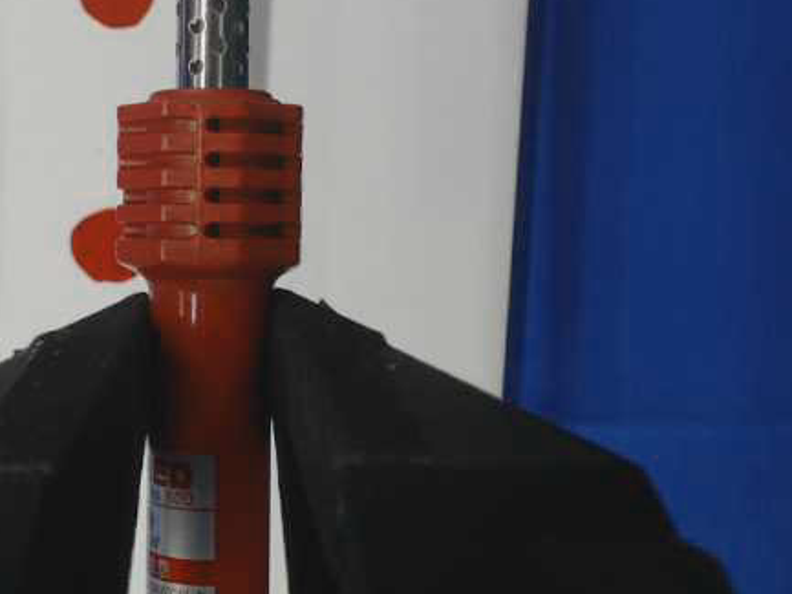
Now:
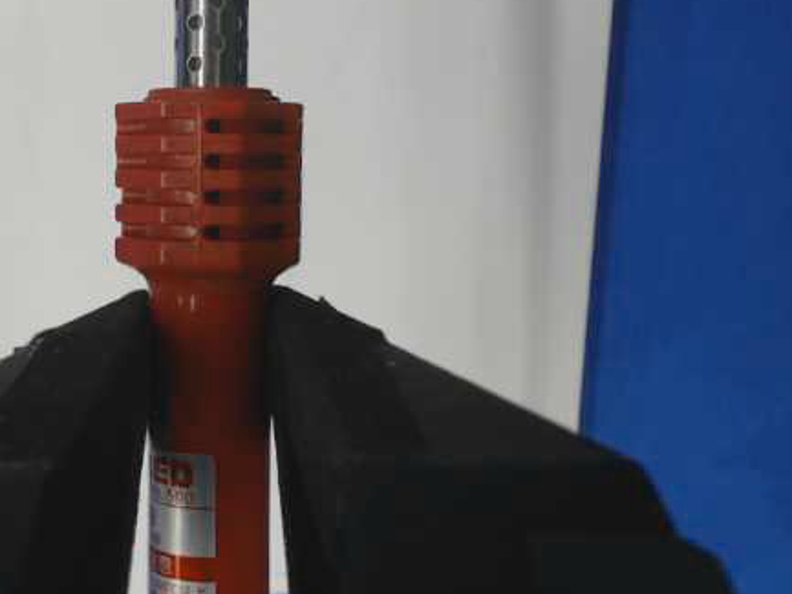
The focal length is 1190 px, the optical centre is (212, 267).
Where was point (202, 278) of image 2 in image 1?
moved
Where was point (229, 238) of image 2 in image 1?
moved
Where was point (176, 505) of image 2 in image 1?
moved
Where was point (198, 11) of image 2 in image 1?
moved
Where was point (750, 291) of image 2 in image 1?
out of view
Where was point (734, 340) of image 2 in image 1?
out of view
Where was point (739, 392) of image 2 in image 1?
out of view
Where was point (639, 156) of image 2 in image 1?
out of view
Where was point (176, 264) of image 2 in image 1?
moved
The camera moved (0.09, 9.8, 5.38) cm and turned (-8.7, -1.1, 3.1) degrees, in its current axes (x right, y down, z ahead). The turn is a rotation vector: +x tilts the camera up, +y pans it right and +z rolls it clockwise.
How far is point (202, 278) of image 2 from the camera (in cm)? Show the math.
Same point in image 1: it moved, so can't triangulate
Depth by eye ~ 15.0 cm
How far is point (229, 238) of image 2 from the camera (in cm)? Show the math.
Same point in image 1: it moved, so can't triangulate
Depth by eye ~ 14.6 cm
